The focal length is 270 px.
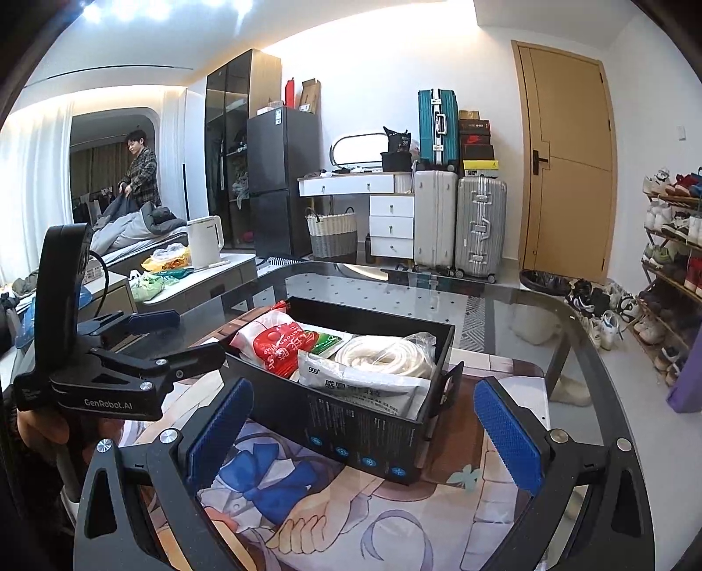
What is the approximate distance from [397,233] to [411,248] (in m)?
0.151

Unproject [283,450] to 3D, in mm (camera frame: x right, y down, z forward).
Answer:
(-65, 117, 187)

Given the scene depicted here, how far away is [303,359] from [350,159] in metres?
2.386

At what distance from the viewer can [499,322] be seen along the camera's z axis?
0.391 metres

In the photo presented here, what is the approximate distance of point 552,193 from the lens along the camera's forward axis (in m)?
1.683

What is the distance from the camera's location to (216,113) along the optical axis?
2080 mm

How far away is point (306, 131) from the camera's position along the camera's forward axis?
207.8 centimetres

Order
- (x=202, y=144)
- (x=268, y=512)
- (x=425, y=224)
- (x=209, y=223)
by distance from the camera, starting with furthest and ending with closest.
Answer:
(x=202, y=144) → (x=425, y=224) → (x=209, y=223) → (x=268, y=512)

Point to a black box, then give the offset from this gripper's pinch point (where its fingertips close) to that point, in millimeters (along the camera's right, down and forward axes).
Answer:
(351,422), offset (-8, 34, 21)

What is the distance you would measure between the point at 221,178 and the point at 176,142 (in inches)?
39.99

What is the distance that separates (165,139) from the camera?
219.7 cm

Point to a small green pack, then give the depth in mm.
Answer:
(325, 341), 233 mm

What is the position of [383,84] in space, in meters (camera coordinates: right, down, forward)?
(0.171, -1.960, 1.816)

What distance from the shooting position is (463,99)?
164.1 cm

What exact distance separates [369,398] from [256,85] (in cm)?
301.5

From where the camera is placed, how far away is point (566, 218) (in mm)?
1709

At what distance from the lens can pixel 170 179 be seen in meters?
2.474

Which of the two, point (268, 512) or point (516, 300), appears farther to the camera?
point (516, 300)

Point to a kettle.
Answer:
(204, 242)

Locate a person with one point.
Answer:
(143, 174)
